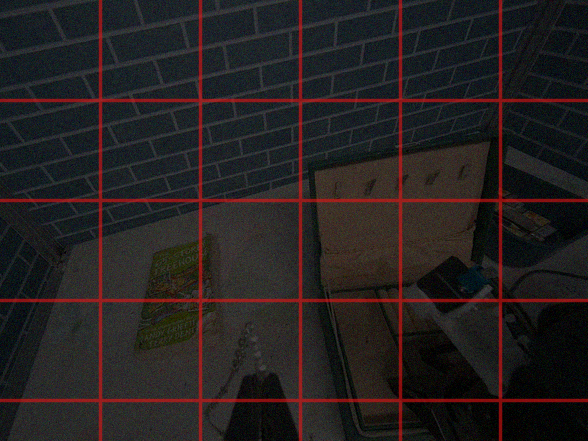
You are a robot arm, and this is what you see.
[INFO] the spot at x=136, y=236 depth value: 21.3 in
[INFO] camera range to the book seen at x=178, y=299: 15.2 in
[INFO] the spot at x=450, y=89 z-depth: 27.9 in
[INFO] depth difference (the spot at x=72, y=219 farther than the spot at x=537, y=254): 4.0 in
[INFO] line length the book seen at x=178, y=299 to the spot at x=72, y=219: 14.8 in
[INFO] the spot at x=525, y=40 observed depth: 27.3 in
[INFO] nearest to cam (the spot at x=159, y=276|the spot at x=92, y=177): The spot at x=159, y=276
